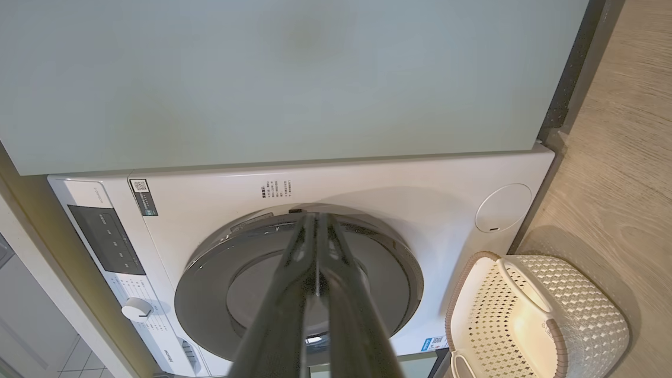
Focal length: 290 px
[request] Does the camera see the point at (130, 240) from a shorter distance than the point at (146, 320)? True or false?
[reply] True.
[request] Quick sanity check: the point at (566, 108) more than 100 centimeters out from the camera? True or false?
[reply] False.
[request] I'm wondering how far the point at (566, 108) is from the point at (356, 25).
[reply] 39.0 centimeters.
[request] How distant is the point at (608, 52) from the point at (130, 240)?
[reply] 78.2 centimeters.
[request] in the picture how much farther away the point at (527, 282) is than the point at (102, 108)
[reply] 10.8 centimeters.
[request] What is the depth value of the point at (608, 52)?
[reply] 42.7 centimeters.
[request] What's the distance to the point at (356, 25) from the camera position?
[reply] 33.4 centimeters.
[request] How much distance lies between the point at (527, 282) and the point at (146, 320), point to point?
[reply] 67.0 centimeters.
